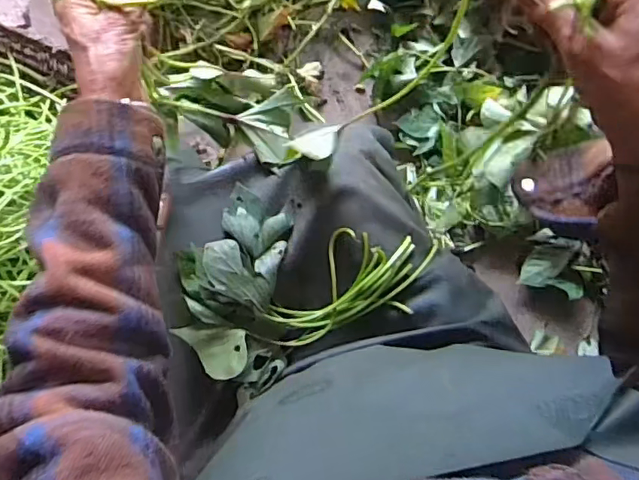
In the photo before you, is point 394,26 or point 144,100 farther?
point 394,26

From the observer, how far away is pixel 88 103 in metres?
0.380

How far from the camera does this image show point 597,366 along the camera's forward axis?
0.345 metres

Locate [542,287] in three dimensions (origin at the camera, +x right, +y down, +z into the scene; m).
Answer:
(0.398, 0.085, 0.949)

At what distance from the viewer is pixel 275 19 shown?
3.248ft

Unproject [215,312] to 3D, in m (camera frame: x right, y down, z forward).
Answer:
(-0.100, 0.070, 0.515)

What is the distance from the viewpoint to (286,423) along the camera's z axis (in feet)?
1.081

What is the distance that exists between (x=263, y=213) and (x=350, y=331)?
0.484 ft

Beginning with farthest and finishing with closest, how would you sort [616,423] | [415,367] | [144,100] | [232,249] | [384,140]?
[384,140] → [232,249] → [144,100] → [415,367] → [616,423]

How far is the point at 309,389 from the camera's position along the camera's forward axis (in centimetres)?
36.4

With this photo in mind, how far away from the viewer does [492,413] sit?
0.314 m

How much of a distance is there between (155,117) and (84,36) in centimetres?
7.1

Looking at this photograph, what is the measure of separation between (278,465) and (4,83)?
3.119ft

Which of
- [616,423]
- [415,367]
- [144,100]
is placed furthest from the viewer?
[144,100]

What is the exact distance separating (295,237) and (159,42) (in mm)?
661

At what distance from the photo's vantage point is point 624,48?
29.8 cm

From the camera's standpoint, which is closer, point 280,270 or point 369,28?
point 280,270

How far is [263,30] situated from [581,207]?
0.734m

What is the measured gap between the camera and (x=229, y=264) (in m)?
0.500

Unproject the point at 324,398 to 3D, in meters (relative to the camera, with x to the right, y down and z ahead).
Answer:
(0.003, 0.103, 0.345)

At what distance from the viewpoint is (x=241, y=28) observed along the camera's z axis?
0.989 m

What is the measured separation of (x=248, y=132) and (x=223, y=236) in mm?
110

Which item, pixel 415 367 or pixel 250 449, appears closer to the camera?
pixel 250 449
